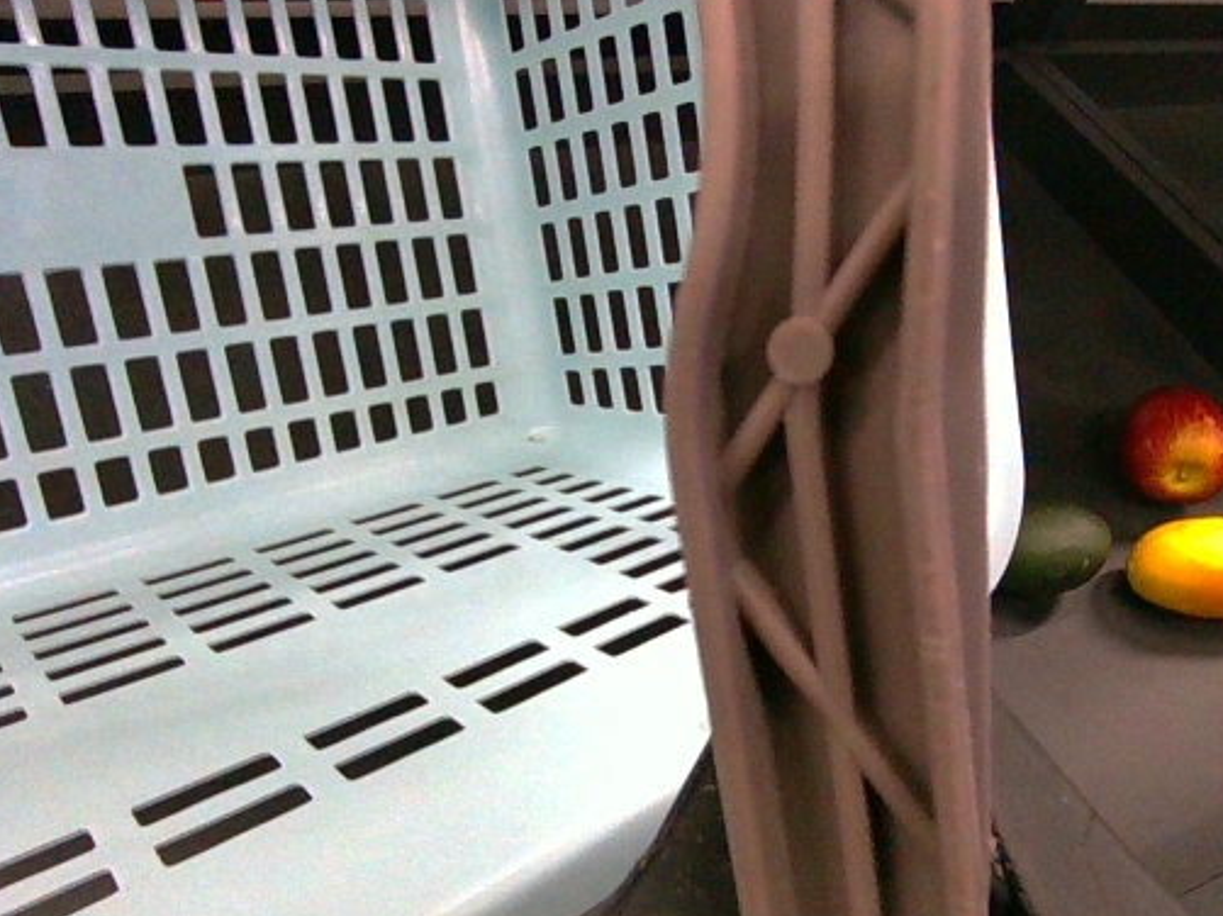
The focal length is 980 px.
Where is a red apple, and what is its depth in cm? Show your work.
Location: (1182, 444)
Edges: (1181, 386), (1181, 503)
Apparent span = 503 - 386 = 117 px
True span: about 8.6 cm
Depth = focal length * true span / apparent span = 980 * 8.6 / 117 = 72.0 cm
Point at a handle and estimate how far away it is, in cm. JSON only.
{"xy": [829, 459], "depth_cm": 7.1}
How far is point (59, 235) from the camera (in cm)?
27.3
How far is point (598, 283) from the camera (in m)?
0.348
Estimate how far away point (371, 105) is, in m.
0.330
